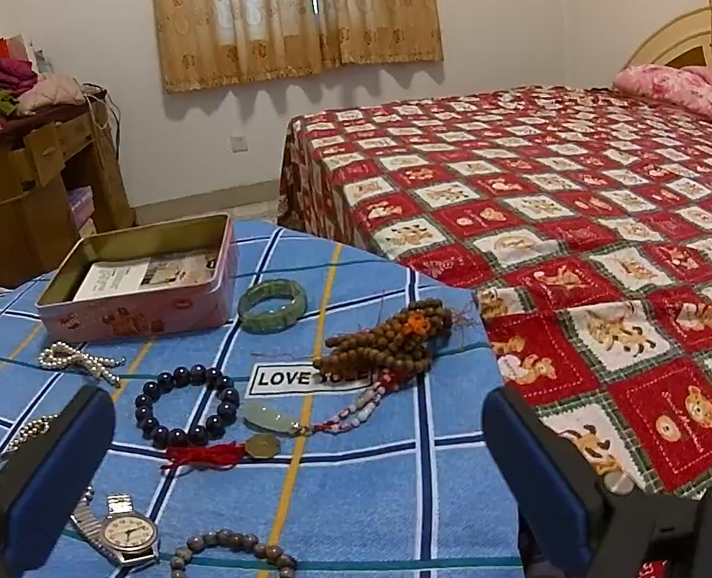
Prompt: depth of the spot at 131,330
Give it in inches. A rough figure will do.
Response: ~15 inches

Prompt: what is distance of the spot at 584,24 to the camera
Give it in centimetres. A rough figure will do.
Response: ~206 centimetres

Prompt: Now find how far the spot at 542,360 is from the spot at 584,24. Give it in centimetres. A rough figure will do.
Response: ~271 centimetres

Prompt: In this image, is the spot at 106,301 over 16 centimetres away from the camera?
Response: yes

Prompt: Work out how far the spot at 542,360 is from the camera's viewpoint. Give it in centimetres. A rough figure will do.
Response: ~32 centimetres

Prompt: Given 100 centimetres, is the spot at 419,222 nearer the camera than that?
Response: yes

